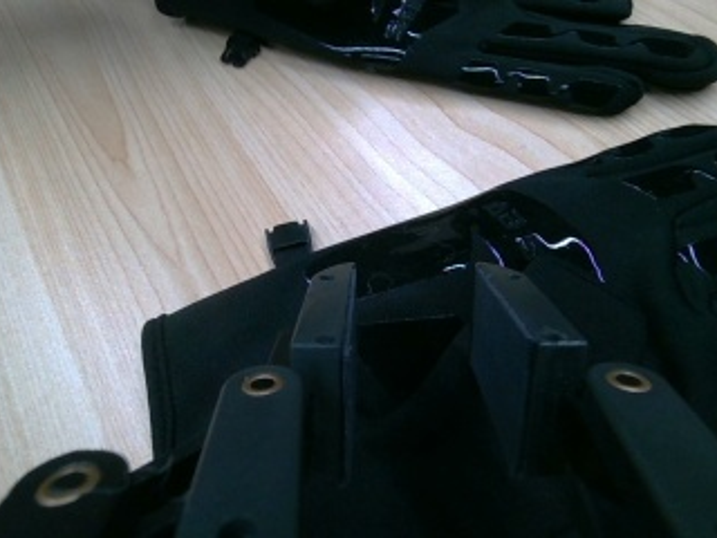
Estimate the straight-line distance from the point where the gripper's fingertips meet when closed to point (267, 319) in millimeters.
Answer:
36

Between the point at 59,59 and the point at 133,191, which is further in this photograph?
the point at 59,59

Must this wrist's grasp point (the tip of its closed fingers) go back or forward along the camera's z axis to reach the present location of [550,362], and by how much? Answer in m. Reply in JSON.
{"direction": "back", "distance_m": 0.043}

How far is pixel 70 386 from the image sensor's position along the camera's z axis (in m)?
0.139

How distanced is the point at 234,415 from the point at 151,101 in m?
0.169

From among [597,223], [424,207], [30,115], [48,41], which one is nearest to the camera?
[597,223]

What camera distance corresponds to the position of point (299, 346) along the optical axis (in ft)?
0.238

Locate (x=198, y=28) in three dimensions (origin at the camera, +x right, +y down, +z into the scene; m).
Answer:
(-0.070, -0.105, 0.213)

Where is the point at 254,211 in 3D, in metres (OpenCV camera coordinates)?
(-0.034, -0.019, 0.163)

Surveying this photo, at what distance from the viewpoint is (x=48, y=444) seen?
0.430 ft

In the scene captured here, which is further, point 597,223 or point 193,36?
point 193,36

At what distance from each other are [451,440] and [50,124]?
19.1 centimetres

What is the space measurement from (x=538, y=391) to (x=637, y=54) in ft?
0.513

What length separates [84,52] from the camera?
211mm

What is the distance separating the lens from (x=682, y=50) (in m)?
0.174

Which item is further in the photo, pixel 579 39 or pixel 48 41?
pixel 48 41

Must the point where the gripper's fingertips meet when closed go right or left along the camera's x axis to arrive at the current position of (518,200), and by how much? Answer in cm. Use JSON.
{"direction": "right", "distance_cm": 3.5}

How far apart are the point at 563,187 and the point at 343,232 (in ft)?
0.224

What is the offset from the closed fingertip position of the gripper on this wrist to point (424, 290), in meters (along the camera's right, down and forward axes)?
(0.003, -0.001, 0.001)

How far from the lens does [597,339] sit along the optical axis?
0.102 m

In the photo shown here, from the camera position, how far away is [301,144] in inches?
6.93

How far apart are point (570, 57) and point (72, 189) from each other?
7.27 inches

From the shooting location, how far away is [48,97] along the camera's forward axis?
0.199m

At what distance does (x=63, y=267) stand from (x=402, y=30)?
5.69 inches

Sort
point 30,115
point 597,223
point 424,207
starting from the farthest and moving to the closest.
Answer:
point 30,115 > point 424,207 > point 597,223

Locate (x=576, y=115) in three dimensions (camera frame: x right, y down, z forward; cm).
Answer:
(7.9, -5.6, 17.4)

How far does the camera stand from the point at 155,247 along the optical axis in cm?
15.9
